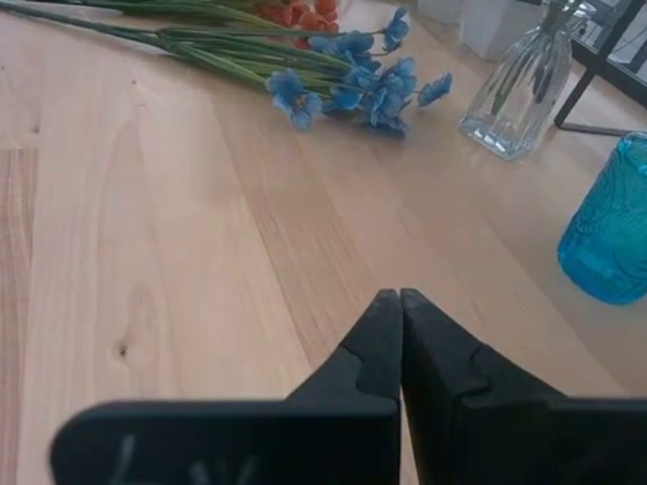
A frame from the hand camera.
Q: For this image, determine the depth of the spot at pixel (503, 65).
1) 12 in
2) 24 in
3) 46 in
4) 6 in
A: 1) 12 in
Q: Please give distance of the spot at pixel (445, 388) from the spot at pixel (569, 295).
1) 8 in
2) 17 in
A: 1) 8 in
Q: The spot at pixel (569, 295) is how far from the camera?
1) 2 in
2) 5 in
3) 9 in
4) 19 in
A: 3) 9 in
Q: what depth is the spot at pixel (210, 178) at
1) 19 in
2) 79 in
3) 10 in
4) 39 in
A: 3) 10 in
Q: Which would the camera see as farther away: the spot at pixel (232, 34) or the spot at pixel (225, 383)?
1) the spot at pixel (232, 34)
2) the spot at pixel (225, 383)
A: 1) the spot at pixel (232, 34)
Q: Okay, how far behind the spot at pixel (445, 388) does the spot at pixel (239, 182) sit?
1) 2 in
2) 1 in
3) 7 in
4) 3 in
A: 3) 7 in
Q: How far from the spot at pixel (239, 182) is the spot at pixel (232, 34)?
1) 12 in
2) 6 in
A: 2) 6 in
